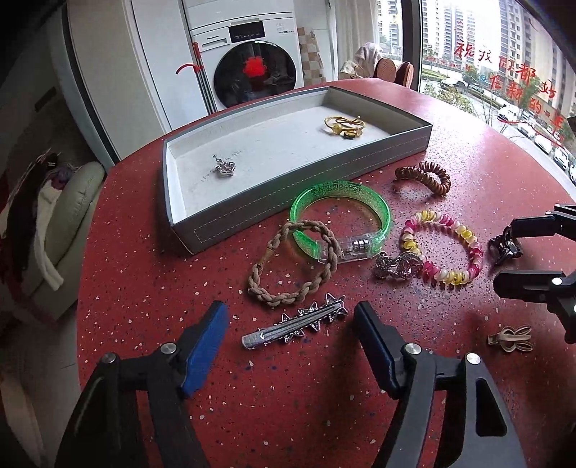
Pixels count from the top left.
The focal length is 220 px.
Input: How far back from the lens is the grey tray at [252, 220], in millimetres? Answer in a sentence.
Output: Seen from the camera, the grey tray at [252, 220] lies at a depth of 170 mm.
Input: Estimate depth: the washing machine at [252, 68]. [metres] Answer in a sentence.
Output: The z-distance from the camera to the washing machine at [252, 68] is 0.939 m.
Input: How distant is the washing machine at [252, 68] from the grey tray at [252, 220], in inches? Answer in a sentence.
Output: Measured in 3D, the distance from the grey tray at [252, 220] to the washing machine at [252, 68] is 49.3 in.
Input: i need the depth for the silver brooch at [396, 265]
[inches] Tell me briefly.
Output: The depth of the silver brooch at [396, 265] is 5.1 in.
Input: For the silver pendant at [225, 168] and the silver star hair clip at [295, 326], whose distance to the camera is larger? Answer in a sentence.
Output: Seen from the camera, of the silver pendant at [225, 168] and the silver star hair clip at [295, 326] the further one is the silver pendant.
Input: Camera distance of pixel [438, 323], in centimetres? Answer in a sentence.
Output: From the viewpoint of this photo, pixel [438, 323] is 11.0 cm away.
